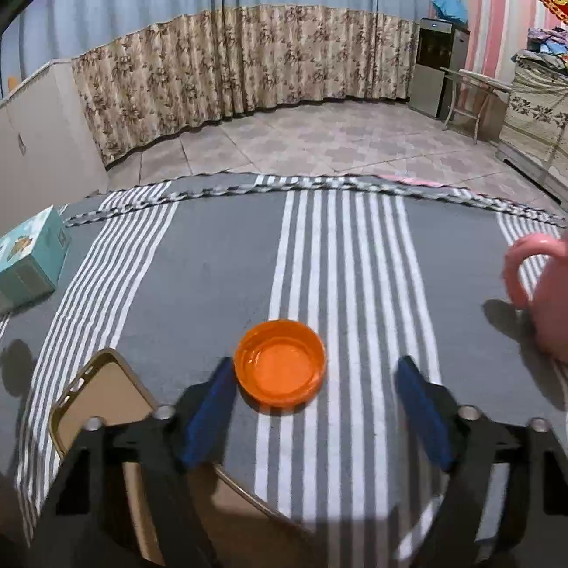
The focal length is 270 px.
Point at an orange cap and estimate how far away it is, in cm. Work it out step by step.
Position in the image: (279, 365)
Opposite edges: (233, 365), (326, 365)
Size in the image = 326 − 233 = 93 px
True size ≈ 4.0 cm
Distance = focal length × true size / size in the image = 270 × 4.0 / 93 = 11.6 cm
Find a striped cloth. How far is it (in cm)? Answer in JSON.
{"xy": [349, 270], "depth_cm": 15.7}
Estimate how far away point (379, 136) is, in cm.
148.2
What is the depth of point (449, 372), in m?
0.119
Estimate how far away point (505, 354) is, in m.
0.122
